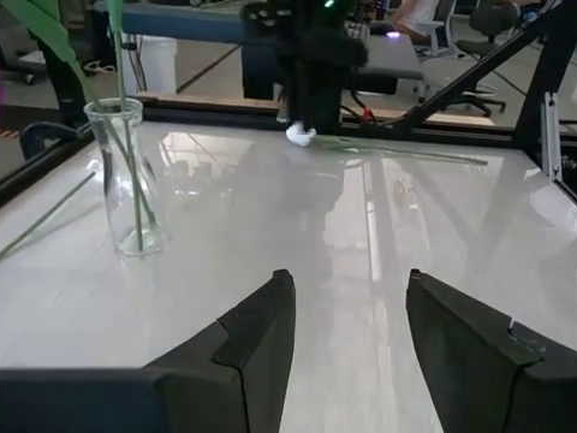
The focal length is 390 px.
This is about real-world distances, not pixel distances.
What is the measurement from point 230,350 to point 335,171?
0.523 m

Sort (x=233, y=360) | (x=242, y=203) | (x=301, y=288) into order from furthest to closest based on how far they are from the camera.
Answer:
(x=242, y=203) → (x=301, y=288) → (x=233, y=360)

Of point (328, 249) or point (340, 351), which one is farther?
point (328, 249)

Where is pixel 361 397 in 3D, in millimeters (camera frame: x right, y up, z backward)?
(53, -131, -276)

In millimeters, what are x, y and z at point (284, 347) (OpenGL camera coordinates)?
(-1, -29, -87)

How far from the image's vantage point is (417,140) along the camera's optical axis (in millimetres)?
677

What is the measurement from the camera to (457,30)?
3.483 metres

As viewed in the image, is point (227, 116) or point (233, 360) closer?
point (233, 360)

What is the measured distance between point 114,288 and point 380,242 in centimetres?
27.3

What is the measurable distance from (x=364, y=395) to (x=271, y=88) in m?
0.816

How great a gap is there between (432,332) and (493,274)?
0.355 m

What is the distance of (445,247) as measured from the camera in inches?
16.82

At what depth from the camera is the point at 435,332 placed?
8.3 cm

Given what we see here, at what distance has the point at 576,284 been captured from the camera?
37.8 centimetres

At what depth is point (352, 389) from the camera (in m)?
0.282

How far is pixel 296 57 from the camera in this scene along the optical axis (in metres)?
0.403

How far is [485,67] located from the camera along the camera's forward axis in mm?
606
